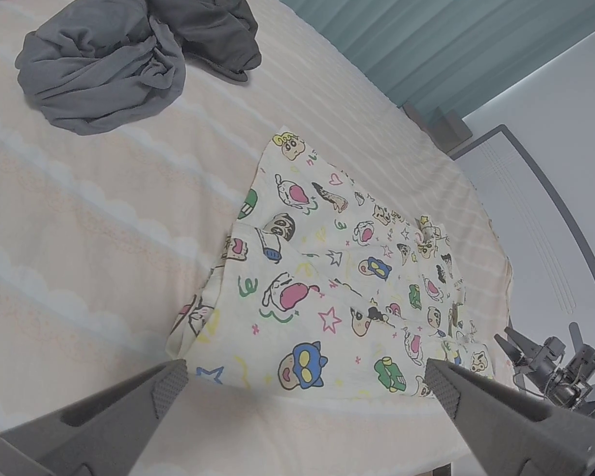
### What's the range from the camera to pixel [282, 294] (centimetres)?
Estimated at 20.3 centimetres.

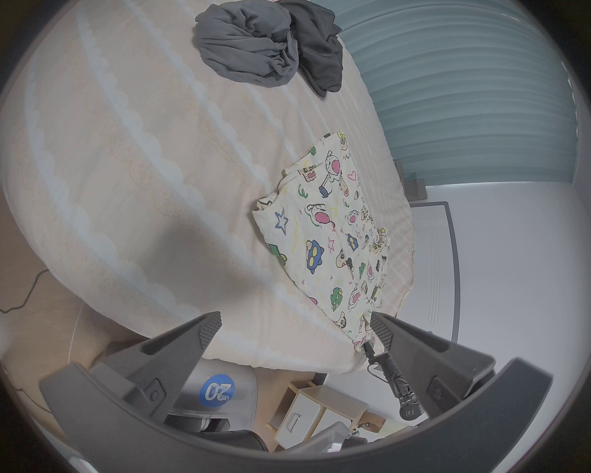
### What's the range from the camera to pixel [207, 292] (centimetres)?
Estimated at 12.9 centimetres.

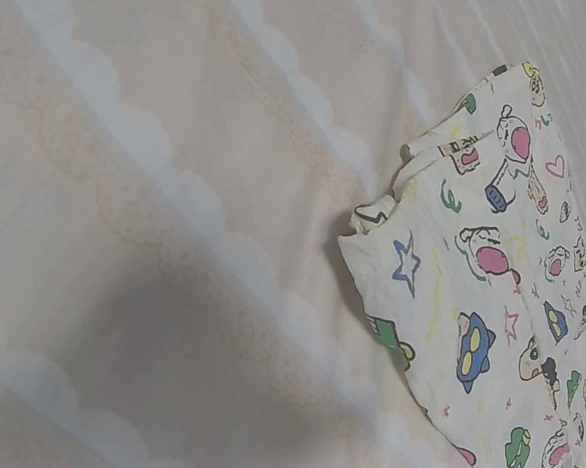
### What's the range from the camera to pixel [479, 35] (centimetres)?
Estimated at 27.8 centimetres.

